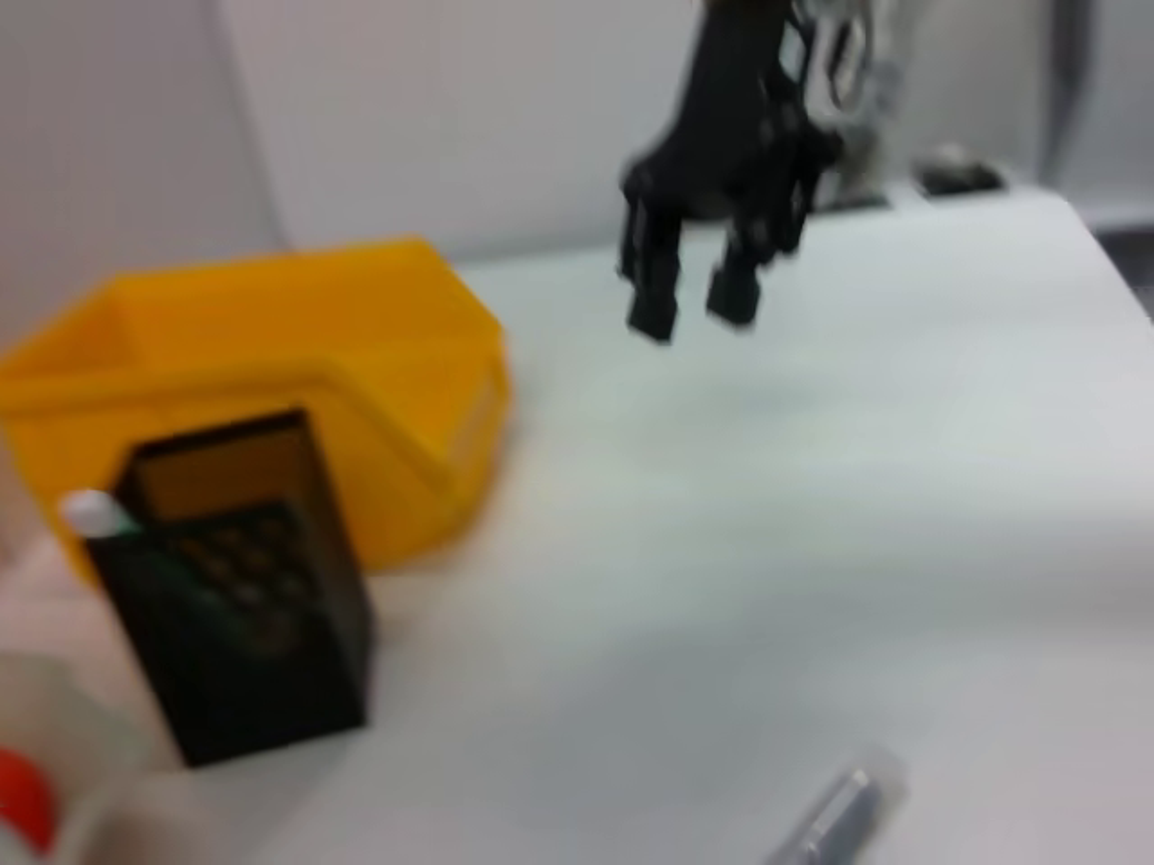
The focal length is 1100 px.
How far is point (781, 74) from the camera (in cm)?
35.7
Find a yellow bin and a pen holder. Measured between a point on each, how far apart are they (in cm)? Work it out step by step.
Yellow bin: pixel (370, 337), depth ≈ 59.3 cm
Pen holder: pixel (235, 586), depth ≈ 37.8 cm
Offset across the image ≈ 10.5 cm
Depth offset = 59.3 - 37.8 = 21.5 cm
Distance = sqrt(offset across the image^2 + depth offset^2) = sqrt(10.5^2 + 21.5^2) = 23.9 cm
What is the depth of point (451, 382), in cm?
59.1
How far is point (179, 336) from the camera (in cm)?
61.0
